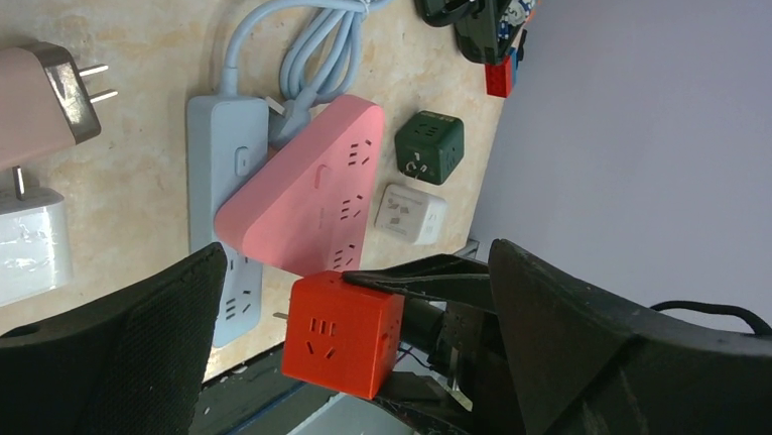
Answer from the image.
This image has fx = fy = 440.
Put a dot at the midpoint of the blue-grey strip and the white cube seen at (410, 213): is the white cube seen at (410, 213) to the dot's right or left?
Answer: Right
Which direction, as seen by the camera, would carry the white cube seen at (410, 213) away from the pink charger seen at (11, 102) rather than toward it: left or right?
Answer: Right
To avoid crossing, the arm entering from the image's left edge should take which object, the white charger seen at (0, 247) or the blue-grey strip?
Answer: The white charger
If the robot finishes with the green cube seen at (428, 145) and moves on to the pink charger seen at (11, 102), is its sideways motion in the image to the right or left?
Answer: Left
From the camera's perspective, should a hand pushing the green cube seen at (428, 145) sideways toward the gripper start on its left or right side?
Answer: Right
